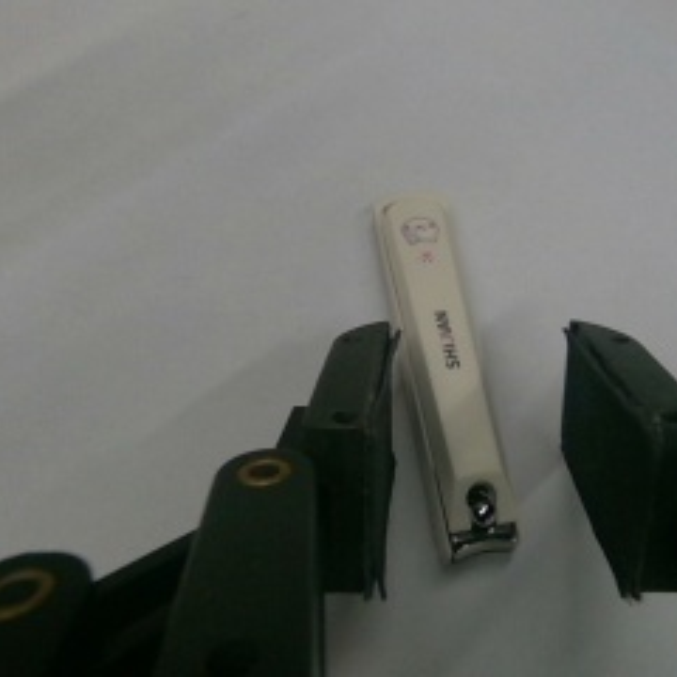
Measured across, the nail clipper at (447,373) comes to 1.3 centimetres.
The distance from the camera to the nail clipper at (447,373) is 10.4 centimetres.
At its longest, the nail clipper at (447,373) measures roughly 6.8 centimetres.
